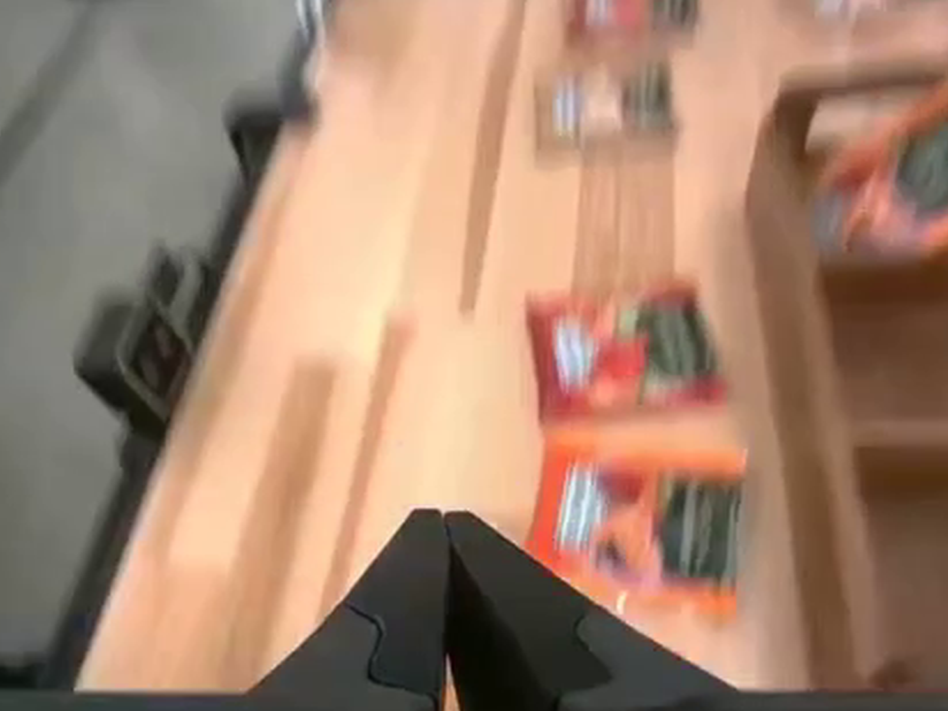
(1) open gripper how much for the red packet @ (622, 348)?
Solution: 75 mm
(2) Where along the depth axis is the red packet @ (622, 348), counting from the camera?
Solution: 328 mm
